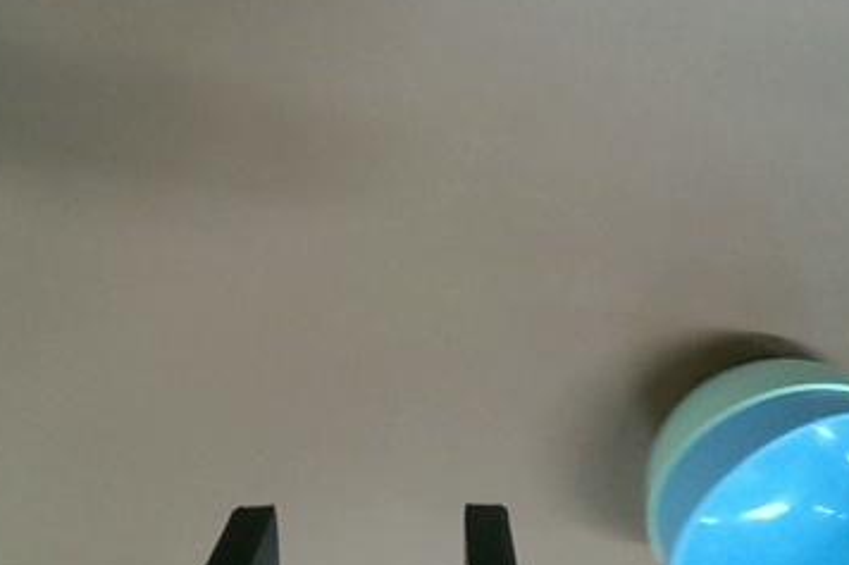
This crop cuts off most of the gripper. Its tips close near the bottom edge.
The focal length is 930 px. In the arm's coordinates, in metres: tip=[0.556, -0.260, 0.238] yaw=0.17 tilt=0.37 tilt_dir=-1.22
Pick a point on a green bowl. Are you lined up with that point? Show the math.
Green bowl: at (692, 435)
Going straight down, the gripper lands at: (359, 100)
Error right in the image ~ 0.140 m
Error up in the image ~ -0.146 m
Image right, in the arm's axes = (cos(yaw), sin(yaw)) = (cos(0.17), sin(0.17)) = (0.986, 0.169)
Image up, in the arm's axes = (-sin(yaw), cos(yaw)) = (-0.169, 0.986)
Move = error right * image right + error up * image up = 0.140 * (0.986, 0.169) + (-0.146) * (-0.169, 0.986) = (0.163, -0.120) m
Target = tip + move = (0.556, -0.260) + (0.163, -0.120) = (0.719, -0.380) m
Length of the move = sqrt(0.163**2 + (-0.120)**2) = 0.202 m
Lined up (within 0.02 m)? 0.202 >= 0.02, so no
